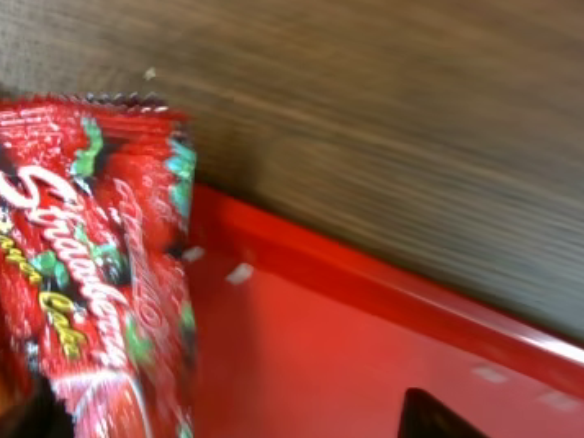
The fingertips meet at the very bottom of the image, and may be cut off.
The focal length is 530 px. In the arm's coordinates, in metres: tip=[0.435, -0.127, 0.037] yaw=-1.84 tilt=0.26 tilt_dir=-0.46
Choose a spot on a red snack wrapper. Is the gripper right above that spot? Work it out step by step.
Red snack wrapper: pixel (67, 169)
Spot straight below the gripper: (222, 332)
Error right in the picture ~ -0.031 m
Error up in the picture ~ 0.043 m
Picture right, in the arm's axes = (cos(yaw), sin(yaw)) = (cos(-1.84), sin(-1.84)) = (-0.266, -0.964)
Picture up, in the arm's axes = (-sin(yaw), cos(yaw)) = (0.964, -0.266)
Move = error right * picture right + error up * picture up = -0.031 * (-0.266, -0.964) + 0.043 * (0.964, -0.266) = (0.050, 0.018) m
Target = tip + move = (0.435, -0.127) + (0.050, 0.018) = (0.485, -0.109) m
Distance to move = sqrt(0.050**2 + 0.018**2) = 0.053 m
Lined up (within 0.02 m)? 0.053 >= 0.02, so no
